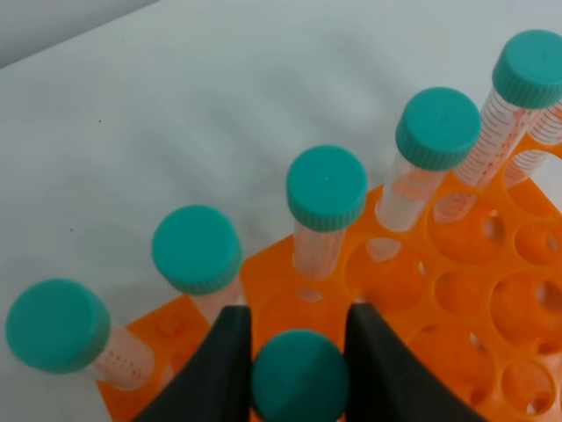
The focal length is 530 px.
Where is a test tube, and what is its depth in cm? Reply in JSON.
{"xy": [196, 242], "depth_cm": 14.3}
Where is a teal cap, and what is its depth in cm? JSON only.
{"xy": [57, 323], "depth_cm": 12.8}
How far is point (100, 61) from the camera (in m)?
0.315
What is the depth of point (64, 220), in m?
0.269
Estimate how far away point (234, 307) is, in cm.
11.9
